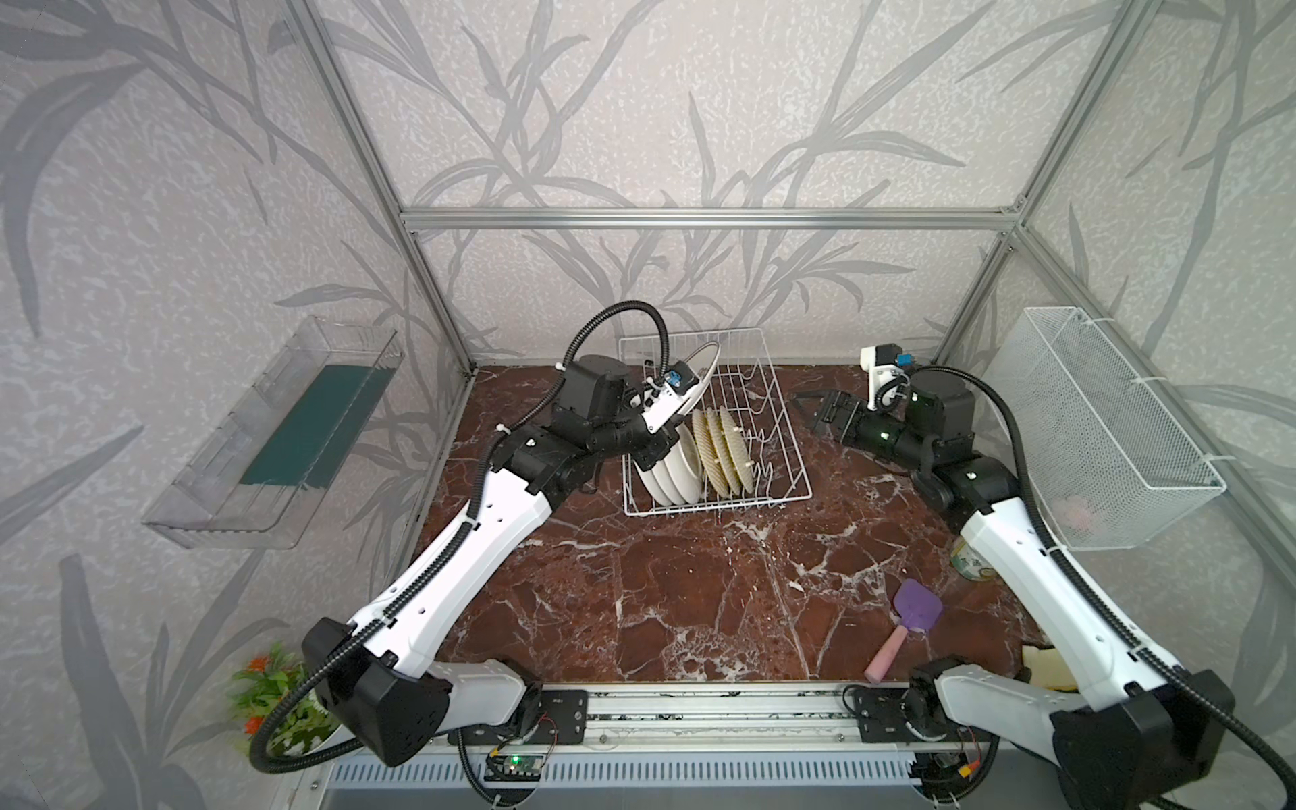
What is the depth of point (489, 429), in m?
1.113
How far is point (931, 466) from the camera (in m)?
0.567
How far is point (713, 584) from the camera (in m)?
0.890
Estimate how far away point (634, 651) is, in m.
0.817
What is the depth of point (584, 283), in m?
1.109
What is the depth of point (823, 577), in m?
0.898
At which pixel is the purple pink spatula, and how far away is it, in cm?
(915, 607), 83.8 cm
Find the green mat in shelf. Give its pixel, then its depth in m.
(341, 403), 0.668 m
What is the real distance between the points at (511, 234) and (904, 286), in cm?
85.7
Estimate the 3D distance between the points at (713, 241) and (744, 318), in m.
0.222
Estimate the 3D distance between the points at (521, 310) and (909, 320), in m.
0.921
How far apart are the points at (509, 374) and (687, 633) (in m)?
0.743
